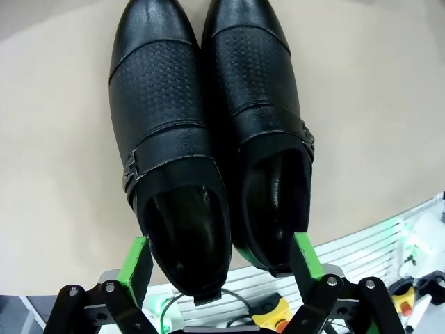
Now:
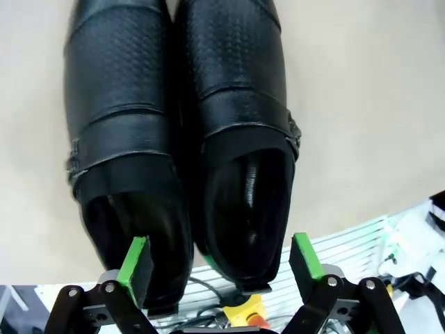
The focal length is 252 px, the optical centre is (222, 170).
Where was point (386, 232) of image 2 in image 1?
[403, 235]
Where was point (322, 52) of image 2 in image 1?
[327, 70]
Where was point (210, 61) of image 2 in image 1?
[238, 85]
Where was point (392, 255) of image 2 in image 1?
[411, 256]
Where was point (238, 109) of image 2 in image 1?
[264, 121]
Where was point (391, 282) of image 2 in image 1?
[412, 285]
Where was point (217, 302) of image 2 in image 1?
[246, 312]
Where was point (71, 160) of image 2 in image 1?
[129, 167]
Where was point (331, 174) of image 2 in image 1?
[344, 177]
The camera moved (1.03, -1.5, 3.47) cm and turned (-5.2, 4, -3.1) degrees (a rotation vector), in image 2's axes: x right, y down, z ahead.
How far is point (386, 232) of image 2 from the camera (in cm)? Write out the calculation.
Match in image 1: (403, 235)
Lens distortion: too large to triangulate
Depth: about 56.0 cm
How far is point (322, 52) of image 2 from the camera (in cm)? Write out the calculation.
Match in image 1: (327, 70)
Lens distortion: too large to triangulate
Depth: about 21.7 cm
